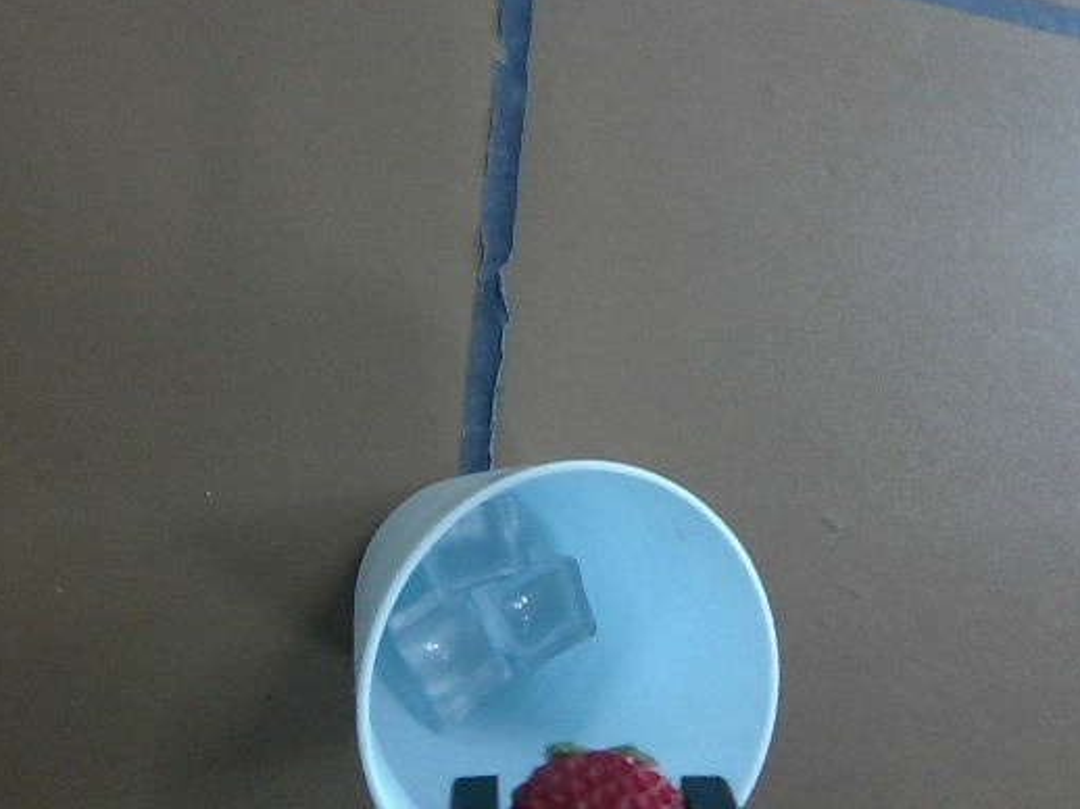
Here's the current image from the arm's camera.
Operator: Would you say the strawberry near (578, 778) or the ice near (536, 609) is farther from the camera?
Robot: ice
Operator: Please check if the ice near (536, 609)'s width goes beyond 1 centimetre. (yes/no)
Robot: Yes
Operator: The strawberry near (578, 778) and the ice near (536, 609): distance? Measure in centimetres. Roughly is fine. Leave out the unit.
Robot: 9
